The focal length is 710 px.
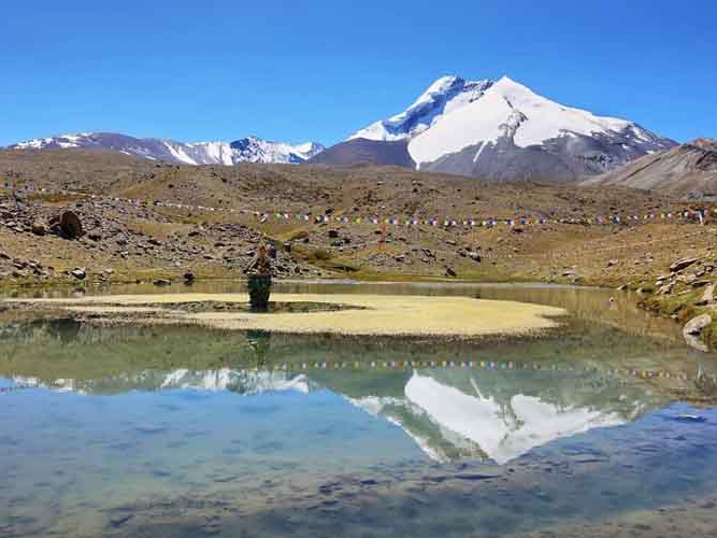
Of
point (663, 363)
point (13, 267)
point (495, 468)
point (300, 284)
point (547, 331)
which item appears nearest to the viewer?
point (495, 468)

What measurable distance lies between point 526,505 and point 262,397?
9.73 m

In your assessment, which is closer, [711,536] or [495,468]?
[711,536]

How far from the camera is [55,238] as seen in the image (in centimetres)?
7741

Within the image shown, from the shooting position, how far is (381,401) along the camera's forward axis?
19016mm

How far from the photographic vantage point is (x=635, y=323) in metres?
40.1

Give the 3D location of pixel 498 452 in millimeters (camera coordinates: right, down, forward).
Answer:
(2797, 3669, 14291)

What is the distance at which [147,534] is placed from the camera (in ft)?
32.2

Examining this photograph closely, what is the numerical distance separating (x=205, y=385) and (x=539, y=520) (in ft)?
40.5

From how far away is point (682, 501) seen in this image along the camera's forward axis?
454 inches

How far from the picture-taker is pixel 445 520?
34.6 ft

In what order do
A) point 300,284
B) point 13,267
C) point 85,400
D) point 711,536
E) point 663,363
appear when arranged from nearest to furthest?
point 711,536, point 85,400, point 663,363, point 13,267, point 300,284

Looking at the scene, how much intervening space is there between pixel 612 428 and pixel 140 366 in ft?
48.2

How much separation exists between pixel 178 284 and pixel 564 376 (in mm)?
55257

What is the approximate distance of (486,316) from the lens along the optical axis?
41.1m

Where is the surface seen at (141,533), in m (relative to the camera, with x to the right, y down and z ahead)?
(-2.99, 3.64, 9.84)

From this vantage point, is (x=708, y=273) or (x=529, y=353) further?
(x=708, y=273)

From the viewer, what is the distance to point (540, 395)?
2000 cm

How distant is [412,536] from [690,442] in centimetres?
820

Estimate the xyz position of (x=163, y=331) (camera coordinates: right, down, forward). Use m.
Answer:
(-8.65, 2.80, 31.74)

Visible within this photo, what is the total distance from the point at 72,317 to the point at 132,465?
26485 mm

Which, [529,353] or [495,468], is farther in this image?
[529,353]

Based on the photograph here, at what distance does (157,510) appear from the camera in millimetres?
10716
